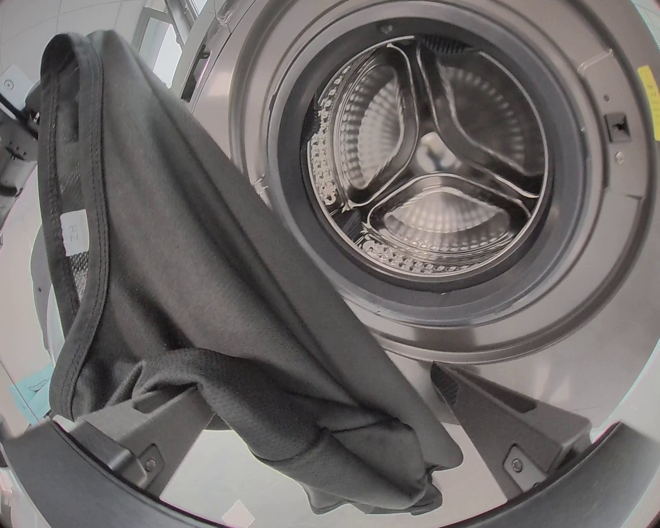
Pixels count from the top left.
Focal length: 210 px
Find the depth of the spot at (495, 175). In inches, please. Return JSON.
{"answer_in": 12.4}
Say the depth of the spot at (378, 130). In inches, please. Return JSON.
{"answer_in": 16.0}
Would you say the spot at (387, 317) sits under 20in away from the camera? Return JSON.
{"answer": true}
Give the 3D distance separating the spot at (314, 76) and the spot at (387, 317). In inches, please. Return JSON.
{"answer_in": 11.8}
